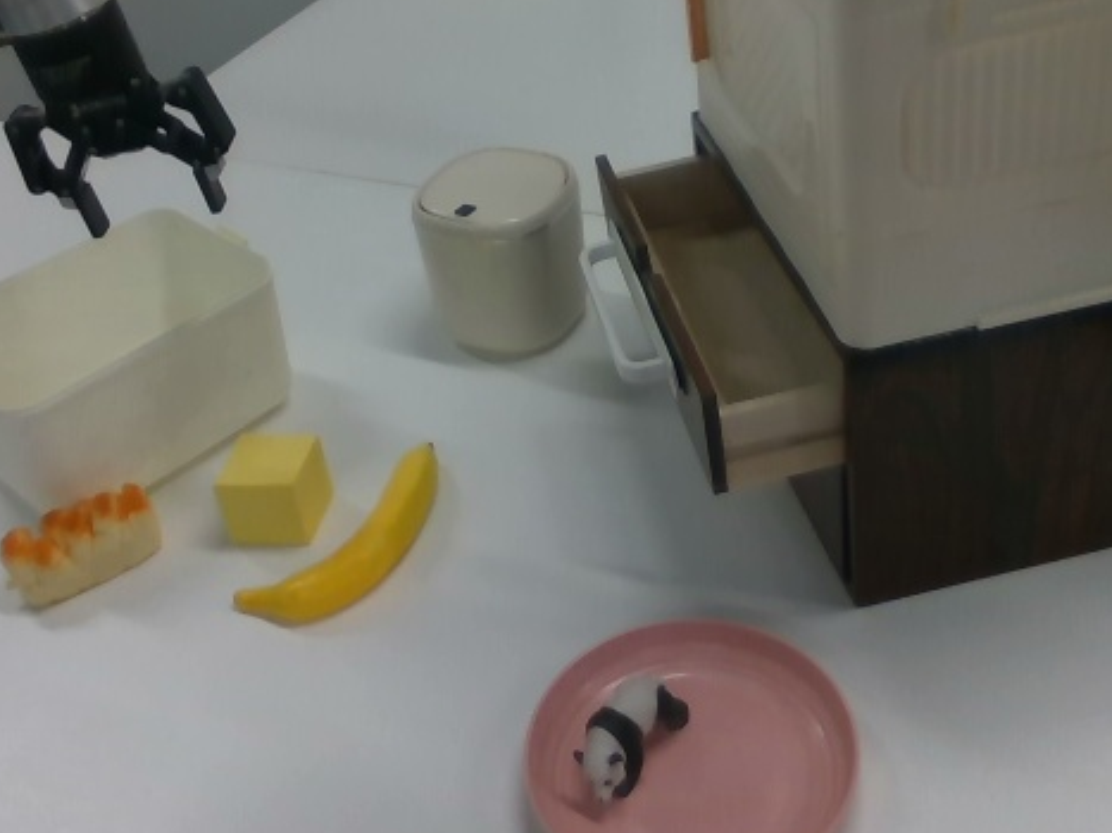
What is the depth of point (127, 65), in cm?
97.4
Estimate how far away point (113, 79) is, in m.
0.967
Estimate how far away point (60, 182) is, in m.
1.031
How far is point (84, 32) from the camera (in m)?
0.948
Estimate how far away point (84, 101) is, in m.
0.965
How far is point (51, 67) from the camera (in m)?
0.952
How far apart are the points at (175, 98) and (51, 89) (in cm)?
8.1
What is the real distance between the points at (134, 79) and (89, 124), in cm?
4.9
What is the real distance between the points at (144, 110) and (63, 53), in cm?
7.1
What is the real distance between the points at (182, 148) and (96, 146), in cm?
6.1
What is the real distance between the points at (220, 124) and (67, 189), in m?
0.121
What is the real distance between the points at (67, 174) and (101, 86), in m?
0.094
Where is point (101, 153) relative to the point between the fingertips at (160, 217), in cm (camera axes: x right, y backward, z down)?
-3.1, 4.2, -4.3
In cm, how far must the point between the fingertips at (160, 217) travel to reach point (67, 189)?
6.8
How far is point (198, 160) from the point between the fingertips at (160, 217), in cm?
6.9
